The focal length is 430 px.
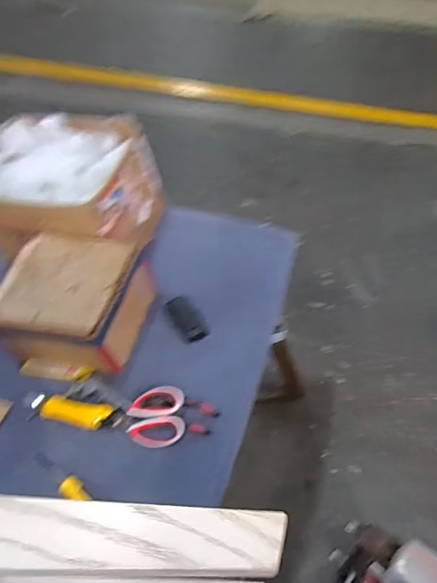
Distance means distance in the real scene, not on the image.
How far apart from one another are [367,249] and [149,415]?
155.5cm

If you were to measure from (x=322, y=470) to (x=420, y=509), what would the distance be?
0.34 metres

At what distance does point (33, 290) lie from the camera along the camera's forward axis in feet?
2.80

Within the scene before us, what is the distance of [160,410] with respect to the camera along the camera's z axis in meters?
0.77

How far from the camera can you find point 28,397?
854mm

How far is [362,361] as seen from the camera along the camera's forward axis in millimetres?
1612

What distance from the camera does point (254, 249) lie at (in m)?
0.94

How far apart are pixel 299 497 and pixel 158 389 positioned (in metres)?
0.84

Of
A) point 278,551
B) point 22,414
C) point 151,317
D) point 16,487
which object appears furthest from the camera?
point 151,317

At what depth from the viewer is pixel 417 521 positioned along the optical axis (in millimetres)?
1198

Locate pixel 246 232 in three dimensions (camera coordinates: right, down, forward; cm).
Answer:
(6.5, -11.5, 95.4)

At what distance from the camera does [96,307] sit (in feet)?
2.70

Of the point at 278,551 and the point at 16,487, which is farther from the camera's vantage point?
the point at 16,487

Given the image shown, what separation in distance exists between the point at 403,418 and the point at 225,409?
0.97 meters

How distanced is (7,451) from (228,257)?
546 millimetres

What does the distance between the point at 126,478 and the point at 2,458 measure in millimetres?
219

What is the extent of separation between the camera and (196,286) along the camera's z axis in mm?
941

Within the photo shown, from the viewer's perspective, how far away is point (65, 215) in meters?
0.91

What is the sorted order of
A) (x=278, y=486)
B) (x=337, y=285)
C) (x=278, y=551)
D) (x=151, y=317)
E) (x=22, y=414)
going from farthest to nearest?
1. (x=337, y=285)
2. (x=278, y=486)
3. (x=151, y=317)
4. (x=22, y=414)
5. (x=278, y=551)

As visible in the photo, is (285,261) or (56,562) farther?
(285,261)

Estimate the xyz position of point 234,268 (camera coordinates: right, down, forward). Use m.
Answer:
(0.038, -0.040, 0.935)

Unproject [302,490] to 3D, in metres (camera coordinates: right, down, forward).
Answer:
(0.282, 0.674, 1.349)

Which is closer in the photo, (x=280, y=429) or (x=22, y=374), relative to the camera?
(x=22, y=374)
